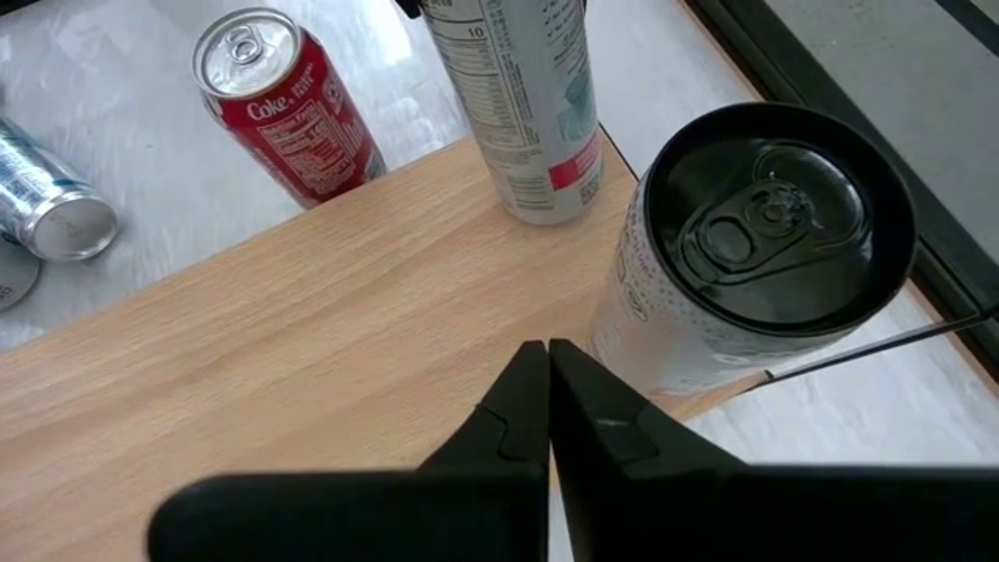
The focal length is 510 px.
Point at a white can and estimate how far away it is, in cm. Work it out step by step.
Position in the image: (768, 241)
Edges: (693, 123), (783, 359)
Size in the image = sqrt((783 - 693)**2 + (359 - 123)**2) = 253 px
Actual size ~ 5.8 cm
Depth = focal length * actual size / size in the image = 510 * 5.8 / 253 = 11.7 cm
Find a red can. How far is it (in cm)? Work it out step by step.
Position in the image: (275, 96)
Edges: (234, 135), (338, 75)
Size in the image = sqrt((338 - 234)**2 + (135 - 75)**2) = 120 px
Actual size ~ 5.9 cm
Depth = focal length * actual size / size in the image = 510 * 5.9 / 120 = 25.1 cm
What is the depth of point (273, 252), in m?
0.288
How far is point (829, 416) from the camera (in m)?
0.277
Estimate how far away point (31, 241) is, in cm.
30.8
